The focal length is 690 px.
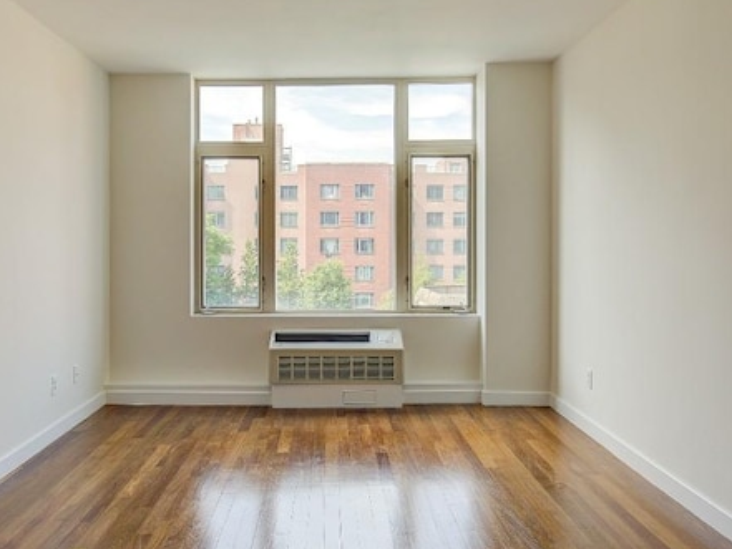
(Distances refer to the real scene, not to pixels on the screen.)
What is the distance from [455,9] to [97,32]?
2.16 meters

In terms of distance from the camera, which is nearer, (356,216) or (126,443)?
(126,443)

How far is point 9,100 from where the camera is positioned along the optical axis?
3538 mm

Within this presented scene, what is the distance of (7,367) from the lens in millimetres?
3548

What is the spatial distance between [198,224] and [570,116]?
2.83 m

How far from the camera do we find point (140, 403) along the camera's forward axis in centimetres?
516

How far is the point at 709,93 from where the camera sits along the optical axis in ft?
10.0

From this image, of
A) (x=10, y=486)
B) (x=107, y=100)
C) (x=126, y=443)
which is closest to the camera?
(x=10, y=486)

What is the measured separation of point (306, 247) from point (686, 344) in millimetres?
2924

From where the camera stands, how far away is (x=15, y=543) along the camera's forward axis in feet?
8.83

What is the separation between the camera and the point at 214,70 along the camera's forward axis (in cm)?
502

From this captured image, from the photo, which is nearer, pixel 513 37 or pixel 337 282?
pixel 513 37

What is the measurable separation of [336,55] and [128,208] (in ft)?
6.40

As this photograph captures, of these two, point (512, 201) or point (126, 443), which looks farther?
point (512, 201)

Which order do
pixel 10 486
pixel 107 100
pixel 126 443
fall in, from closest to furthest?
pixel 10 486, pixel 126 443, pixel 107 100

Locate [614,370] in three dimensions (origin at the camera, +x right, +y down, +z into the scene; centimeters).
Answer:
(141, 55, 409)

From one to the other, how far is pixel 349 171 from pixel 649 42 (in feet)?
8.05

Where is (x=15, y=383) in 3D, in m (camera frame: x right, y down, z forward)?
(-1.91, 0.60, 3.65)

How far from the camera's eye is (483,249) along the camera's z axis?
17.1ft

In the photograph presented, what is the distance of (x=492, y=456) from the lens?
3.97 meters

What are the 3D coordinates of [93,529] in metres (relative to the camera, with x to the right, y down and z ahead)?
(-1.13, 1.06, 2.83)

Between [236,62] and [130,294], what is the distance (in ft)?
6.30

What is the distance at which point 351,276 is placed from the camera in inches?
215
